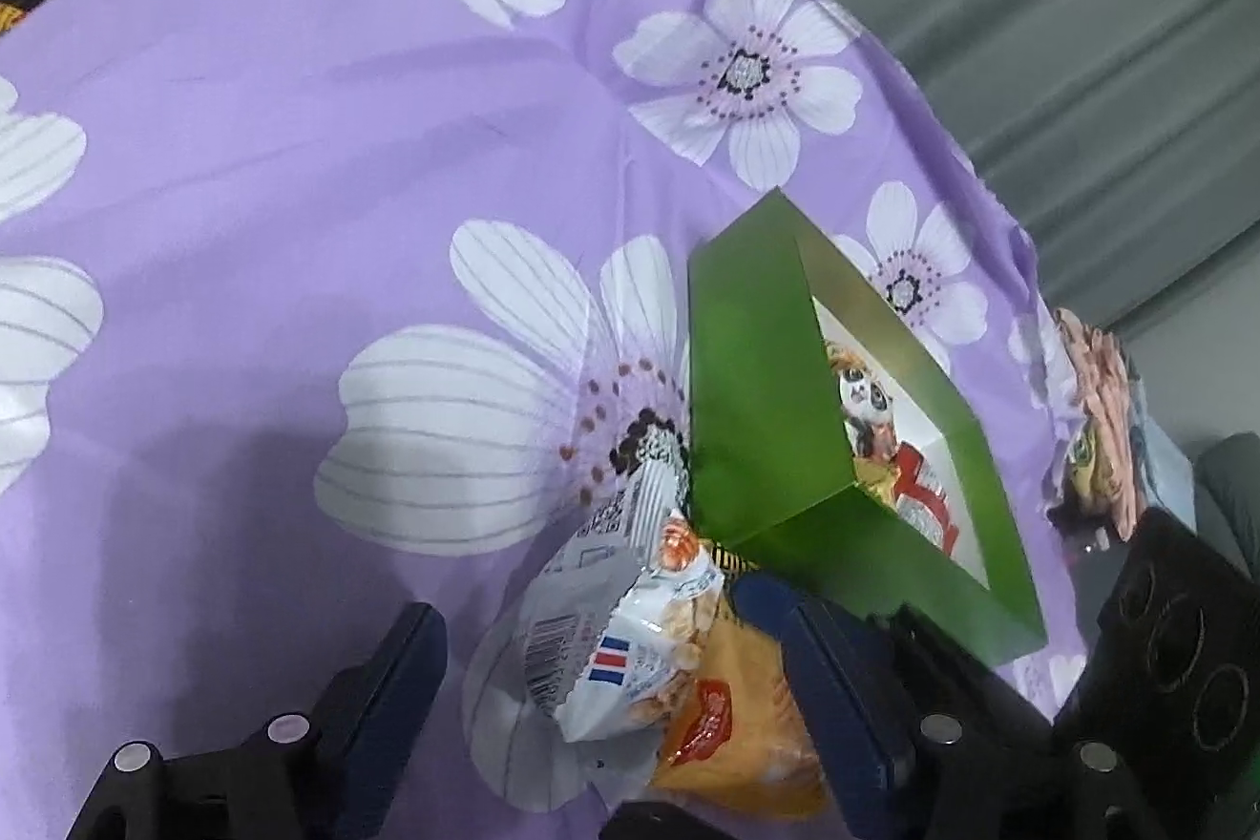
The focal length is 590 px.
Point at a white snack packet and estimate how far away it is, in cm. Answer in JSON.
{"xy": [619, 612], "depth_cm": 11.7}
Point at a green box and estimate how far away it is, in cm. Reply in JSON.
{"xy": [772, 465], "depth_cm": 19.9}
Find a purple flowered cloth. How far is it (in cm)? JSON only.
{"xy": [274, 297], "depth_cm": 13.8}
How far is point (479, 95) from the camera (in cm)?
25.2
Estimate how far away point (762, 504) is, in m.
0.20
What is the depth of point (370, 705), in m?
0.08
